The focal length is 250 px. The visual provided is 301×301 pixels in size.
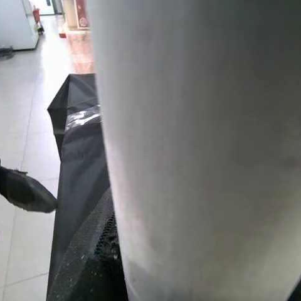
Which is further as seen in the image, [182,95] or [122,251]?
[122,251]

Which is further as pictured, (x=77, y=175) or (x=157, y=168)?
(x=77, y=175)

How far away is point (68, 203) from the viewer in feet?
0.994

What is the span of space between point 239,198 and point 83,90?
54.0 cm

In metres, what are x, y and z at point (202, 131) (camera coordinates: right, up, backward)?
(0.009, 0.003, -0.045)

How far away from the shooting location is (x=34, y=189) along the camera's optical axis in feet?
0.833

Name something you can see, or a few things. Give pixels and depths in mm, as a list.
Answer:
- leg [214, 124]: 44 mm

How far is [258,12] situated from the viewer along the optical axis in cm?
3.7

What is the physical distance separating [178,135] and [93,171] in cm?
31.3

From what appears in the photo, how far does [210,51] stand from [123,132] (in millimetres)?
24

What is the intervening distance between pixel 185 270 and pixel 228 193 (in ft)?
0.085

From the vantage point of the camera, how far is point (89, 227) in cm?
7.2

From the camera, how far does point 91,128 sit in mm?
429

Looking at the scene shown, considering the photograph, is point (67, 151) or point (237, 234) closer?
point (237, 234)

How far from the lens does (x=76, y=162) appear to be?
1.191 ft

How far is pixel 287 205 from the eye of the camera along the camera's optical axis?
0.161 feet

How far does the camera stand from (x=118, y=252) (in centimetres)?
6.8

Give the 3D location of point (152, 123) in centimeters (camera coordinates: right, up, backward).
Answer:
(0.0, 0.5, -4.8)
